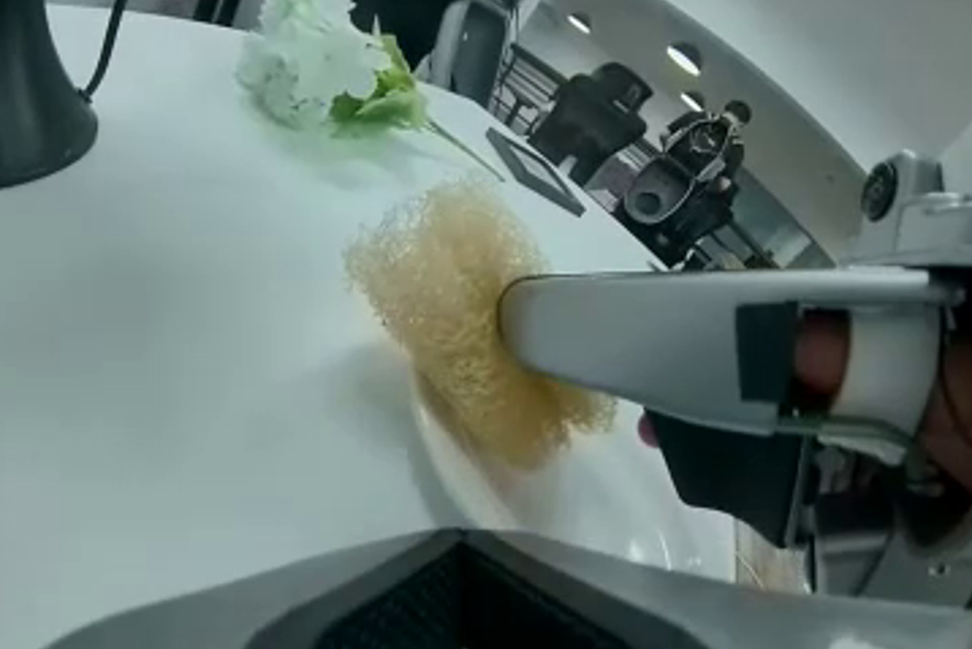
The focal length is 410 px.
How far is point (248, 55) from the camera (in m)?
0.23
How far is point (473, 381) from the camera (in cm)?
12.2
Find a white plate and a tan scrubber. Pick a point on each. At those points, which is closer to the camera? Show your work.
White plate: at (609, 498), depth ≈ 15.9 cm
Tan scrubber: at (435, 267), depth ≈ 11.5 cm
Depths: 11.5 < 15.9
Answer: tan scrubber
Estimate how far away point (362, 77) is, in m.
0.21
